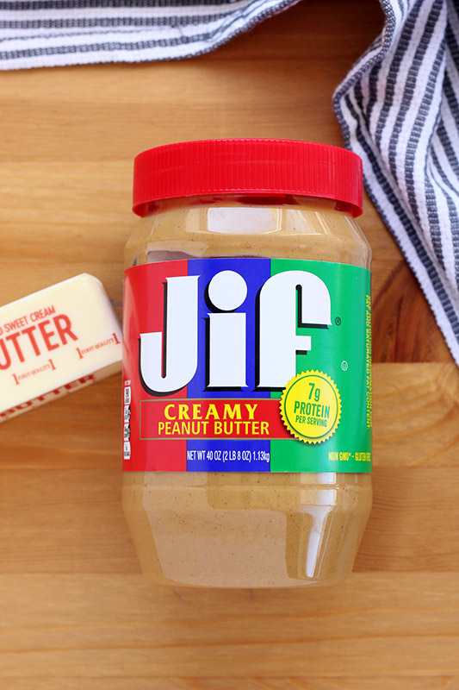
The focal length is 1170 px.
estimated width of the yellow protein badge:
2.4 cm
estimated width of the jar label:
9.9 cm
estimated width of the peanut butter jar @ x=247, y=364:
9.7 cm
estimated width of the clear plastic jar @ x=244, y=499:
9.1 cm
physical length of the peanut butter jar @ x=247, y=364:
17.9 cm
physical length of the red plastic lid @ x=248, y=172:
9.1 cm
